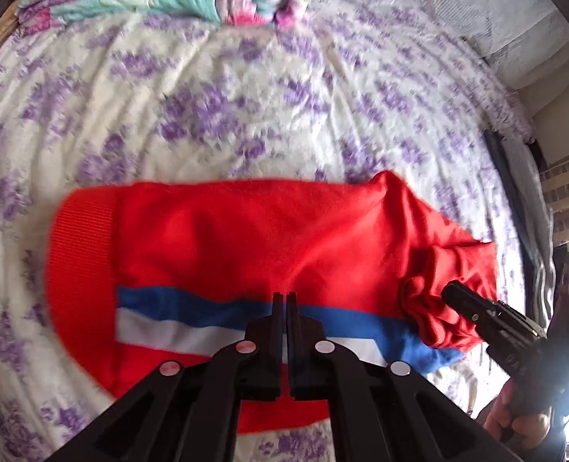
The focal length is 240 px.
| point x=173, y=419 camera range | 5 cm |
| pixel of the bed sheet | x=214, y=101 |
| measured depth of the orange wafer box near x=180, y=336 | not in the image |
